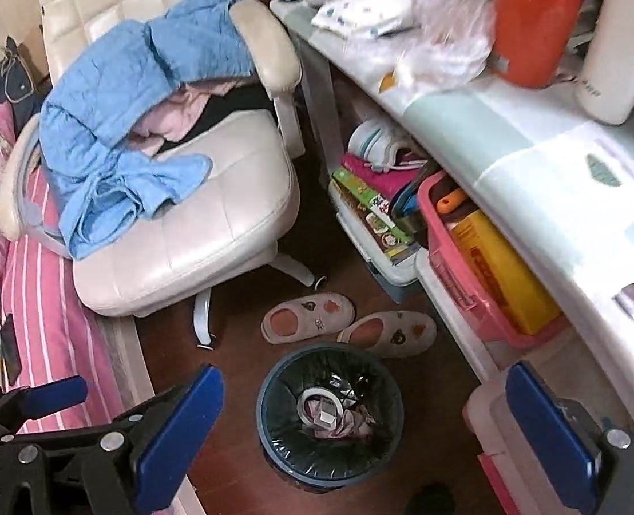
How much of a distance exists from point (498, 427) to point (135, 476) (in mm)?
390

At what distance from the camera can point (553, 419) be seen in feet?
0.22

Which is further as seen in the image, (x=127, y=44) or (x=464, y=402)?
(x=464, y=402)

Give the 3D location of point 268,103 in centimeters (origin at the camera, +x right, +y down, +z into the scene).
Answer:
(-11.6, -34.0, 73.1)

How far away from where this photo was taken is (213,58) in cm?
64.9

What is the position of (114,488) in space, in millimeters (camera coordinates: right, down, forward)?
(-44, 46, 52)

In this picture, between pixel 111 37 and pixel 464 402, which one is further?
pixel 464 402

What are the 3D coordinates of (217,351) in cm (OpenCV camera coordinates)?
(-30.3, 27.4, 100.1)

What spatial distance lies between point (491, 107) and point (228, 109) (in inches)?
23.71

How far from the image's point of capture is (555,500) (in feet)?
0.89

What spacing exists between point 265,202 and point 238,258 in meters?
0.11

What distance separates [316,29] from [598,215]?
15.88 inches

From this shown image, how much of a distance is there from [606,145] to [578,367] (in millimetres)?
267

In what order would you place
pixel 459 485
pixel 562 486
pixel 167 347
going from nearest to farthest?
1. pixel 562 486
2. pixel 459 485
3. pixel 167 347

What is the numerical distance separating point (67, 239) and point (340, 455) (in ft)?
2.29

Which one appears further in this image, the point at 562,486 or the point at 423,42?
the point at 423,42

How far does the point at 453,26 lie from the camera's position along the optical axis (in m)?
0.27

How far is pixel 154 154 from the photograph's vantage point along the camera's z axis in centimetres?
72.8

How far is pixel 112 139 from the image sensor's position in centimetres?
63.1

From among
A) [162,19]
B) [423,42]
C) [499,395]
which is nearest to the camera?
[423,42]

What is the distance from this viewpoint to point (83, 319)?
66.4 cm

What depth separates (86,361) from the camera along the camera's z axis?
0.62m

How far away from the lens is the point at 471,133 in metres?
0.27
